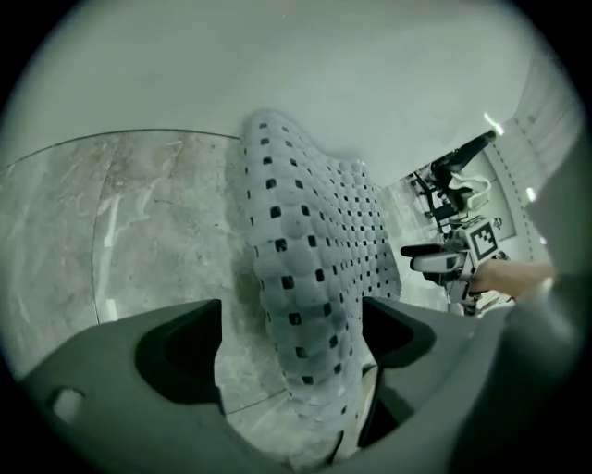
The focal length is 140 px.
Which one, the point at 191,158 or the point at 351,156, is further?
the point at 351,156

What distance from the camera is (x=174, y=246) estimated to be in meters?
0.108

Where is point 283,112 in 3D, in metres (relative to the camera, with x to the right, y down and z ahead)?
(-0.020, -0.174, 0.164)

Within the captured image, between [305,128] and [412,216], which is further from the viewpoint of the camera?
[412,216]

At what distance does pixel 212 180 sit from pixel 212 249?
0.272ft

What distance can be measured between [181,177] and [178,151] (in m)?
0.041

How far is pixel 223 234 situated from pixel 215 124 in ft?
0.524

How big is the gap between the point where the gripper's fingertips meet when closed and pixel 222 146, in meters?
0.213

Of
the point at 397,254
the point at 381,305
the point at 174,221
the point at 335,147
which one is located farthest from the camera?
the point at 397,254

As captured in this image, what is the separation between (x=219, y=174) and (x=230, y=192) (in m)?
0.028

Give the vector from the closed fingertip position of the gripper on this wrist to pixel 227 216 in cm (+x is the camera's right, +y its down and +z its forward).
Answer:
(-8.6, -7.2, 3.5)

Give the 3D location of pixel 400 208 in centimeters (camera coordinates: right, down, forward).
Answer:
(52.8, -12.4, 60.9)

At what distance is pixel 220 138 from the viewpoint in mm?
162

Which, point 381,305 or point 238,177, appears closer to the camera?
point 381,305

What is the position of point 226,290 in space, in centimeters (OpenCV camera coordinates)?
(-7.0, 5.7, 12.4)

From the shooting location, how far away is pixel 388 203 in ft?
1.671

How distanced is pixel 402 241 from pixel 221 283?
0.642 metres

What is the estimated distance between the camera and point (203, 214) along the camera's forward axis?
0.428 feet

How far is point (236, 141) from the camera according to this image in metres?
0.177

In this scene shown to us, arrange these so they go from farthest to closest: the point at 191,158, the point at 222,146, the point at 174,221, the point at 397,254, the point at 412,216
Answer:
1. the point at 412,216
2. the point at 397,254
3. the point at 222,146
4. the point at 191,158
5. the point at 174,221

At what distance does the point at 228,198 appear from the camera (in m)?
0.151

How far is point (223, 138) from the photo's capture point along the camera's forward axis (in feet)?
0.538

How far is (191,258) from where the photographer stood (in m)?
0.114

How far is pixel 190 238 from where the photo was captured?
0.117 metres

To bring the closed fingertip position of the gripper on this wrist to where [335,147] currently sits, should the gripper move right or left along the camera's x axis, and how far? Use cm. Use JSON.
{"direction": "right", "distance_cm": 7.1}

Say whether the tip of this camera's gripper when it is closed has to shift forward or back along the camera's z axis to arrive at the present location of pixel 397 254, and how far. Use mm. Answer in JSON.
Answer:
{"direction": "forward", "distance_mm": 324}

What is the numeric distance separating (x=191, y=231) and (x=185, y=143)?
0.121m
